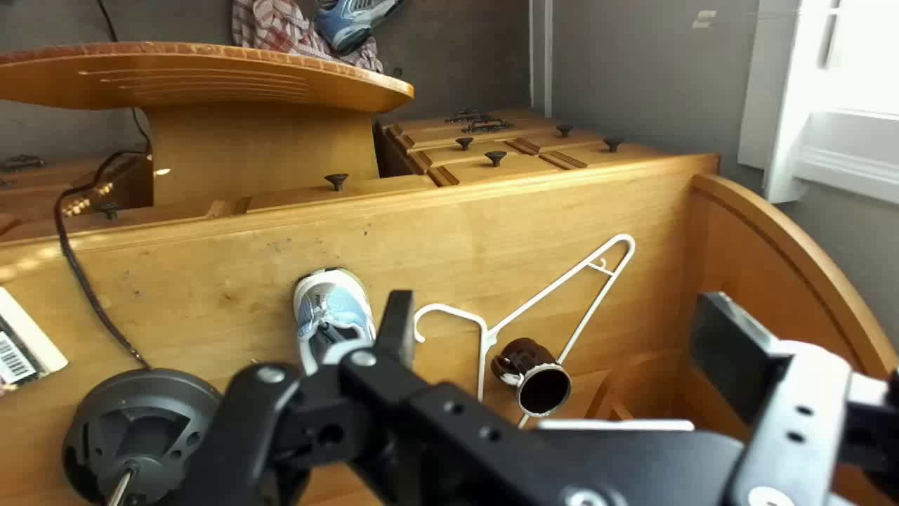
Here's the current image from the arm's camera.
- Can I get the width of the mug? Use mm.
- Looks like 66 millimetres.
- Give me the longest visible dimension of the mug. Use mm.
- I'd say 101 millimetres.
